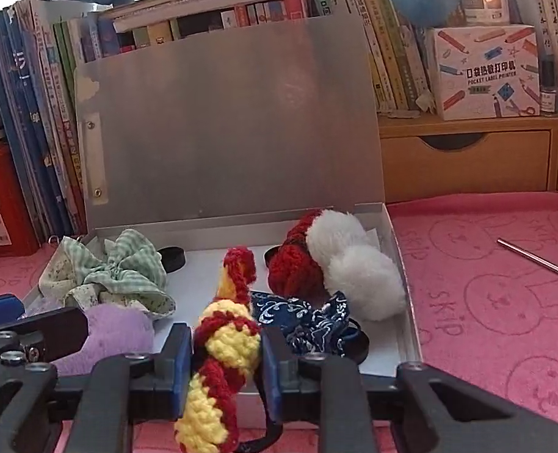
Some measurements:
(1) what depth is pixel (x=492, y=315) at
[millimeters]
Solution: Its depth is about 306 millimeters.
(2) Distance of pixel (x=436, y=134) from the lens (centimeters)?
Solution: The depth is 44.8 centimeters.
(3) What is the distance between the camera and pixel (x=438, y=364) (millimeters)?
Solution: It's 273 millimeters away.
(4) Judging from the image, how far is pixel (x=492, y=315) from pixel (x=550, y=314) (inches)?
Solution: I get 1.9 inches.
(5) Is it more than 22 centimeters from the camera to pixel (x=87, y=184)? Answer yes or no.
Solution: Yes.
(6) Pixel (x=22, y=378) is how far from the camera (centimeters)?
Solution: 7.6 centimeters from the camera.
